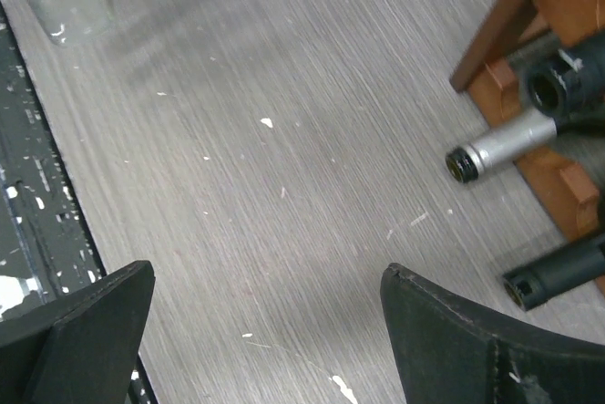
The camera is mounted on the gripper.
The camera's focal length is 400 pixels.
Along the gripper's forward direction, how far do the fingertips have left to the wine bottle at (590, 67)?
2.9 in
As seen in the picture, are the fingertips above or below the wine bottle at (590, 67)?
Below
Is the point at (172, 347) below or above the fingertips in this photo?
Below
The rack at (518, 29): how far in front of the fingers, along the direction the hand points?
6.4 in
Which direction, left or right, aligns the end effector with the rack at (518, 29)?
Right
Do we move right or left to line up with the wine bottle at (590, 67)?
Right
